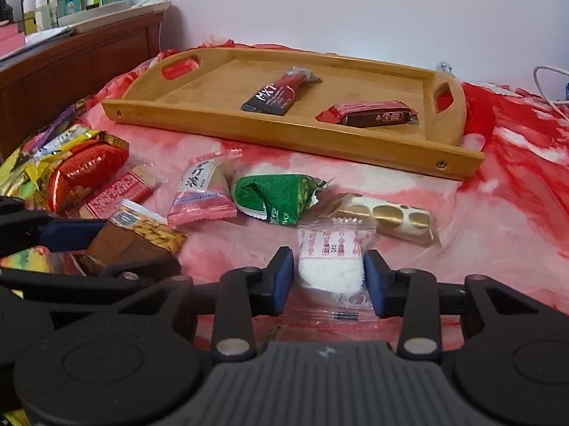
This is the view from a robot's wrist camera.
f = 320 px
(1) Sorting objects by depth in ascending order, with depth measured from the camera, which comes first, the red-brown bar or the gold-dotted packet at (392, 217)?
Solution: The gold-dotted packet
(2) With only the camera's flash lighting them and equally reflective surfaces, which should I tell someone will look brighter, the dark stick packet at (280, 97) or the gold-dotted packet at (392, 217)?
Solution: The gold-dotted packet
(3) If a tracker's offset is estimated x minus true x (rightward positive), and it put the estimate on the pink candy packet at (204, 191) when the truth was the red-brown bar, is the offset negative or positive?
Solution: Negative
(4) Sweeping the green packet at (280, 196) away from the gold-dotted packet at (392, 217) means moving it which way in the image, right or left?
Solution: Left
